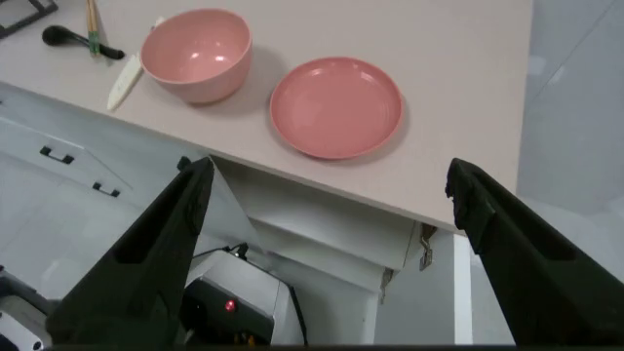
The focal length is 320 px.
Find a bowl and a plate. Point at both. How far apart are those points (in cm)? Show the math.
Bowl: pixel (196, 50), depth: about 46.0 cm
Plate: pixel (336, 105), depth: about 42.8 cm
Difference in the image plane: about 21.9 cm
Depth difference = 46.0 - 42.8 = 3.2 cm
Straight-line distance = sqrt(difference in the image plane^2 + depth difference^2) = sqrt(21.9^2 + 3.2^2) = 22.1 cm
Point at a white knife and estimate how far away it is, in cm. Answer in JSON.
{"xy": [131, 72], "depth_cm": 48.1}
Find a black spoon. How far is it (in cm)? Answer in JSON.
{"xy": [57, 35], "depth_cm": 52.1}
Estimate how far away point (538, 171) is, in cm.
106.5
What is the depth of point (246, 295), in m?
0.870
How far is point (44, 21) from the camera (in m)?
0.578
